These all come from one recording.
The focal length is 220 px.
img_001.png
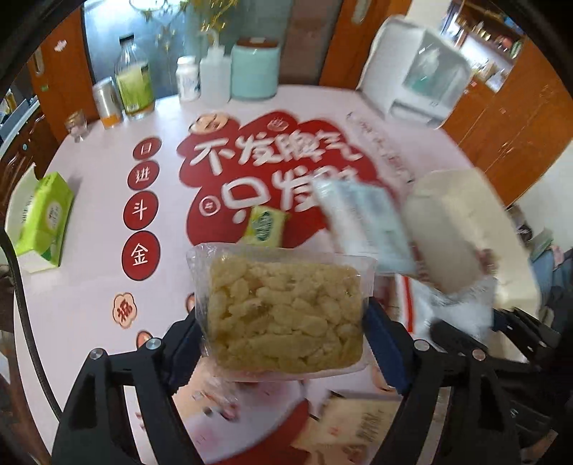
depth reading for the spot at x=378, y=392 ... 190 mm
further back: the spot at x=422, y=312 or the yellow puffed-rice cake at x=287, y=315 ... the spot at x=422, y=312
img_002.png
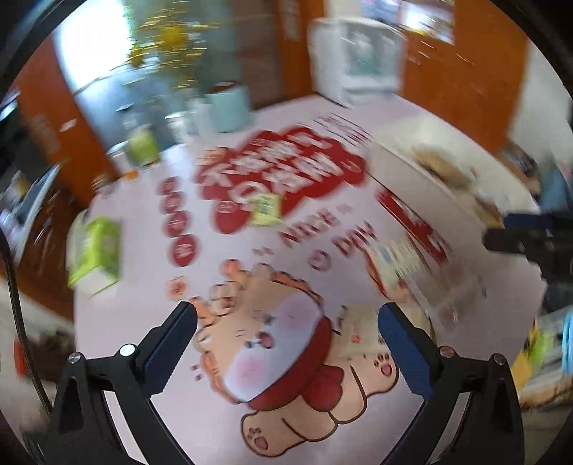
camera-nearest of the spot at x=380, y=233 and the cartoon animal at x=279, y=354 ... the cartoon animal at x=279, y=354
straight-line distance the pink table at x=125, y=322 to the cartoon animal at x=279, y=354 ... 255 mm
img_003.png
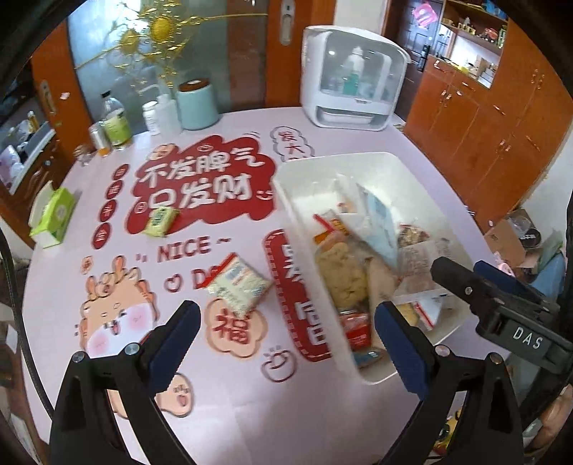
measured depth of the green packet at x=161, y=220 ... 334 mm
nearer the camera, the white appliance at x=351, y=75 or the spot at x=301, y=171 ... the spot at x=301, y=171
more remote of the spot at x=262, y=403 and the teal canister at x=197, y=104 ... the teal canister at x=197, y=104
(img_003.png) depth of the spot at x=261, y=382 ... 234 mm
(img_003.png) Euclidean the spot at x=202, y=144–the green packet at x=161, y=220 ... 254 mm
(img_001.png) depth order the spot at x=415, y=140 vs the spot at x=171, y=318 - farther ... the spot at x=415, y=140
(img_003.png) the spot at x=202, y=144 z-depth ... 482 mm
